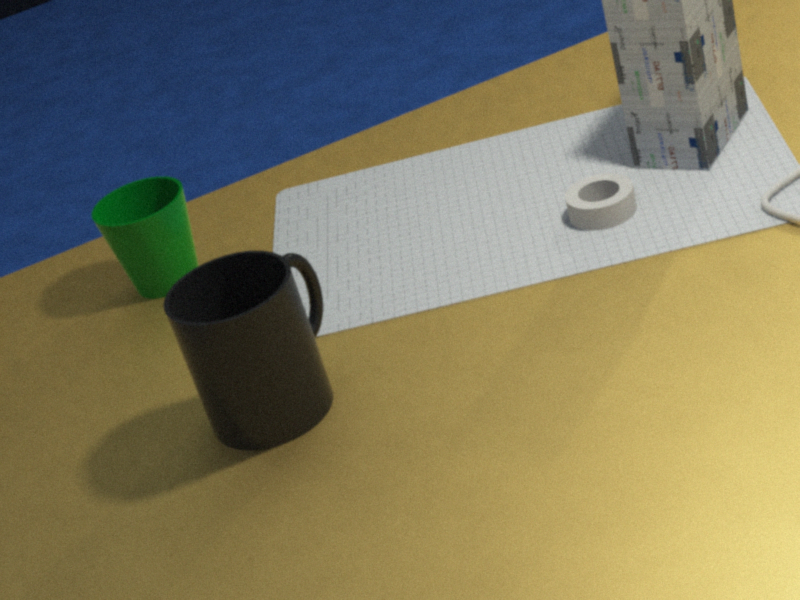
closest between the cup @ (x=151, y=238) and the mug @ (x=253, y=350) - the mug
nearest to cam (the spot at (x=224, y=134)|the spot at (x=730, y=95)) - the spot at (x=730, y=95)
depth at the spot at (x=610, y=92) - 131 cm
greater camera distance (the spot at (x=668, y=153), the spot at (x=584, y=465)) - the spot at (x=668, y=153)
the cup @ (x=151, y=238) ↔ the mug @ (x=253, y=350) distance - 25 cm
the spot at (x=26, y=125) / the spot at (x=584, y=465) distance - 282 cm
